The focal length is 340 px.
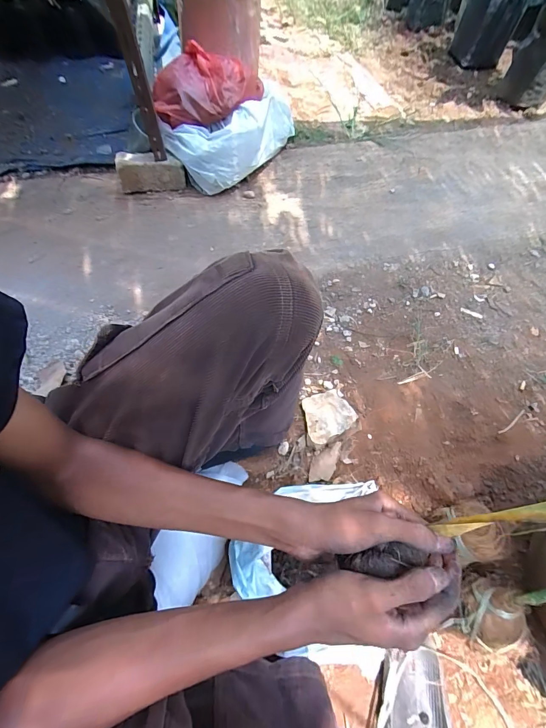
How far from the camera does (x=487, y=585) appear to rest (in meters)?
0.571

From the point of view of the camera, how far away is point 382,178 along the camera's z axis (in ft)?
3.979

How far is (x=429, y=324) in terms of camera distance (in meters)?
0.921

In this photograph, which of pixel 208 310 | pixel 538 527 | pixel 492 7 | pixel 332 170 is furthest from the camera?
pixel 492 7

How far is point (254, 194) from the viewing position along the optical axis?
1.118 meters

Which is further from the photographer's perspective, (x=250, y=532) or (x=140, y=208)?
(x=140, y=208)

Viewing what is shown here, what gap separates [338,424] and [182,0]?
142.7 centimetres

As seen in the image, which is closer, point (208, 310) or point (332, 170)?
point (208, 310)

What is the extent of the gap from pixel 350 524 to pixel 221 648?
14.1 centimetres

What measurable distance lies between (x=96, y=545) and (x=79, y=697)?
5.18 inches

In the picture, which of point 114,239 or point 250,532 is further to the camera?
point 114,239

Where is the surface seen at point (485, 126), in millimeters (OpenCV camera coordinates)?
(932, -1042, 1485)

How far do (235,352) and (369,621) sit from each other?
230 mm

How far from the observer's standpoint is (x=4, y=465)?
271 millimetres

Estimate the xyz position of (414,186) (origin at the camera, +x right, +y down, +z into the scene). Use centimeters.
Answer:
(50.6, -63.3, 120.7)

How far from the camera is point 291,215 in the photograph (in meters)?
1.092

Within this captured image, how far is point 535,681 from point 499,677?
58 millimetres

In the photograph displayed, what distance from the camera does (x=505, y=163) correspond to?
1316mm

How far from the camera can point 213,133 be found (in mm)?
1019

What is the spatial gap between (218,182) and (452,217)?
0.782 m

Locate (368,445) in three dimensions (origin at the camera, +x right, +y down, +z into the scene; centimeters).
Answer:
(21.5, 18.2, 75.8)

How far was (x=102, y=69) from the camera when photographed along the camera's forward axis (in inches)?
54.67

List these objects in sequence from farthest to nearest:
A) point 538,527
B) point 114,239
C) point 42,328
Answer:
point 114,239, point 42,328, point 538,527
